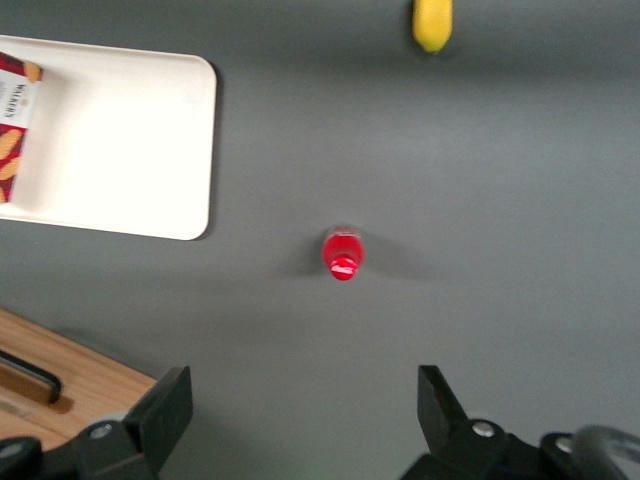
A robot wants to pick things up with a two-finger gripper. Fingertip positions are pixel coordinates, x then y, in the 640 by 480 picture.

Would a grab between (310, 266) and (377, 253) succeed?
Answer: Yes

